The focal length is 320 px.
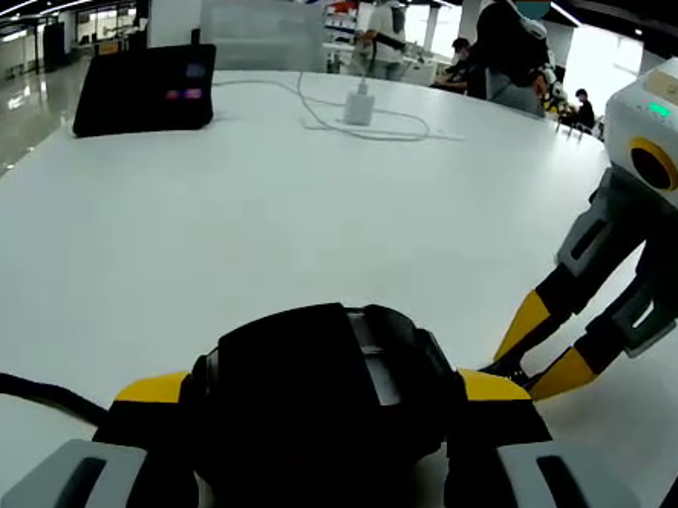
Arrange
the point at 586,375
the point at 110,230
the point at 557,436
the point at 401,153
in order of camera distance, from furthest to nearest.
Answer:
the point at 401,153
the point at 110,230
the point at 557,436
the point at 586,375

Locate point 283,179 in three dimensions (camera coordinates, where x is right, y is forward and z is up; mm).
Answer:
(-59, 335, 79)

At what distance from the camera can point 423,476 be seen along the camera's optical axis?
122 millimetres

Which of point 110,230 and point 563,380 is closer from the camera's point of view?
point 563,380

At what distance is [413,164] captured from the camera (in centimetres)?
42.7

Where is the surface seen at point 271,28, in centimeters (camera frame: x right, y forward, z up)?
(-23.7, 92.7, 79.2)

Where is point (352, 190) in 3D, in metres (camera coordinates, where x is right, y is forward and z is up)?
(0.015, 0.339, 0.067)

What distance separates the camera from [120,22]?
11.358ft

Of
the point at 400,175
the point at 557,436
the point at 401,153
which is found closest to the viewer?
the point at 557,436

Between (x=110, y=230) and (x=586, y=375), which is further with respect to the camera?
(x=110, y=230)

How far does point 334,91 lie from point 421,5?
20.589ft

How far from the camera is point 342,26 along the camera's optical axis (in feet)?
15.208

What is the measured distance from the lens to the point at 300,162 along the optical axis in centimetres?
37.4

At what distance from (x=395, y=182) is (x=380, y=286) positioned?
17.8 centimetres

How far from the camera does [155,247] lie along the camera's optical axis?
224mm

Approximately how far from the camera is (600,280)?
13.8 cm

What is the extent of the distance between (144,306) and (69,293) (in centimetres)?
6.6

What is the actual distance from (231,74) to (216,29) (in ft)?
0.772

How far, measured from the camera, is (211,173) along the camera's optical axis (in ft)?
1.065

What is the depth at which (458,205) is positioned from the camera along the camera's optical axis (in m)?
0.349

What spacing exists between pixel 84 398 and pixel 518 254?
357 millimetres

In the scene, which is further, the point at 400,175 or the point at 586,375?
the point at 400,175
